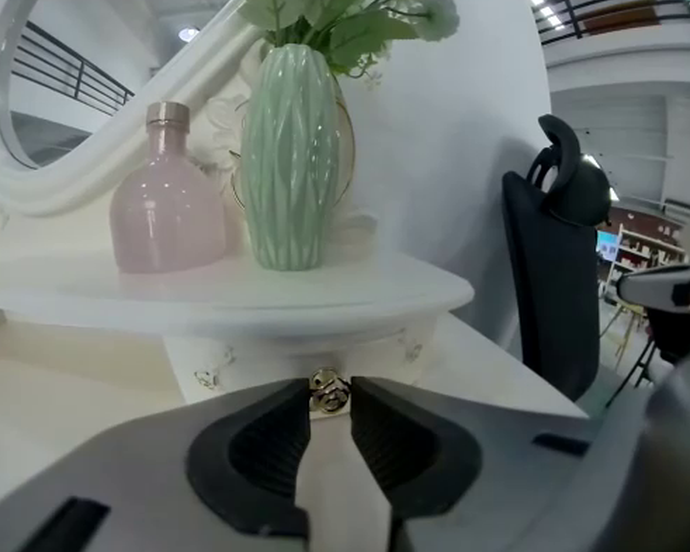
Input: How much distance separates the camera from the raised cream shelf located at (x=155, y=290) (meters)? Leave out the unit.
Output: 0.078
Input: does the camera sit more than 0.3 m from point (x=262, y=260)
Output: no
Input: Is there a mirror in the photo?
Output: Yes, there is a mirror in the photo.
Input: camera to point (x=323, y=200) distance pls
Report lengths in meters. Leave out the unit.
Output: 0.112
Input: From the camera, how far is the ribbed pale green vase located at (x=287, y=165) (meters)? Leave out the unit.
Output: 0.094
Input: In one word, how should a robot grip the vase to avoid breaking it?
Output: Gently
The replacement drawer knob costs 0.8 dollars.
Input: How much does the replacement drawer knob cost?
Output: The replacement drawer knob costs 0.8 dollars.
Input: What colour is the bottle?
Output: The bottle is pink.
